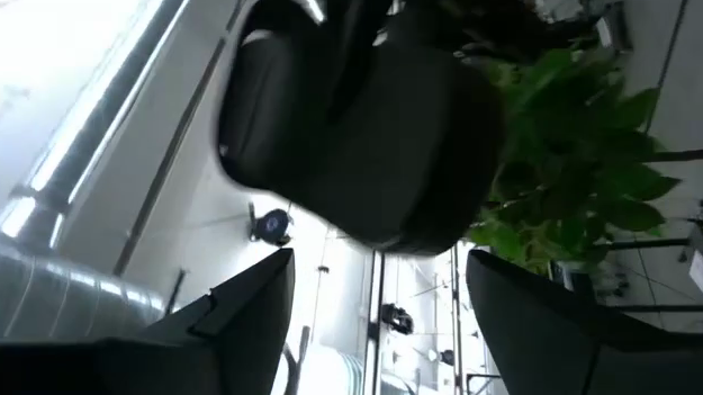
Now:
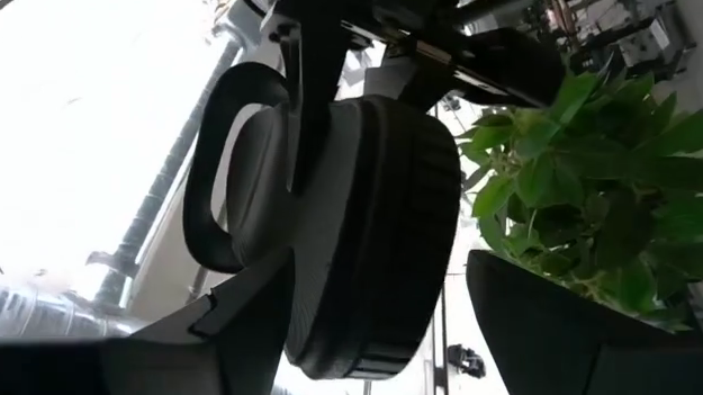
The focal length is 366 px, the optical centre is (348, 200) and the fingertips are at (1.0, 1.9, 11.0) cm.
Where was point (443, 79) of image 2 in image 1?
[455, 34]
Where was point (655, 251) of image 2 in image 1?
[590, 205]
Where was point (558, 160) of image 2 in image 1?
[528, 121]
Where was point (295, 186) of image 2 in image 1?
[331, 116]
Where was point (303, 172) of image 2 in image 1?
[345, 105]
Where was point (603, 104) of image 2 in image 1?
[570, 78]
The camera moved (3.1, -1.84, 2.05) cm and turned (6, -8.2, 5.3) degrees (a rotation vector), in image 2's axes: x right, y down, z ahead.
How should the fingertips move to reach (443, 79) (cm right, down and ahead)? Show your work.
Same point in image 1: (455, 34)
Lens distortion: small
Without the rotation = (455, 34) rotated by (-6, 8.2, -5.3) degrees = (494, 60)
Parallax in x = 494 - 443 = 51 px
Pixels from centre = 494 - 348 = 146 px
Depth = (focal length × move right - pixels from centre × move ahead) / parallax = (366 × 3.1 - 146 × 2.05) / 51 = (1134.6 - 299.3) / 51 = 835.3 / 51 = 16.4 cm
Right of the camera = (x - centre x) × depth / focal length = (443 - 348) × 16.4 / 366 = 4.3 cm
Down from the camera = (y - centre y) × depth / focal length = (79 - 200) × 16.4 / 366 = -5.4 cm
Offset = (right, down, depth) - fingertips = (4.3, -5.4, 16.4) - (1.0, 1.9, 11.0) = (3.3, -7.3, 5.4) cm
Between the fingers? no
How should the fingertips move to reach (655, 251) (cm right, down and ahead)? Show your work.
Same point in image 1: (590, 205)
Lens distortion: small
Without the rotation = (590, 205) rotated by (-6, 8.2, -5.3) degrees = (676, 219)
Parallax in y = 219 - 251 = -32 px
Pixels from centre = 219 - 200 = 19 px
Depth = (focal length × move down - pixels from centre × move ahead) / parallax = (366 × (-1.84) - 19 × 2.05) / (-32) = (-673.44 - 38.95) / (-32) = -712.39 / (-32) = 22.3 cm
Right of the camera ≈ 19.0 cm
Down from the camera ≈ 3.1 cm
Offset = (right, down, depth) - fingertips = (19.0, 3.1, 22.3) - (1.0, 1.9, 11.0) = (18.0, 1.2, 11.3) cm
Between the fingers? no
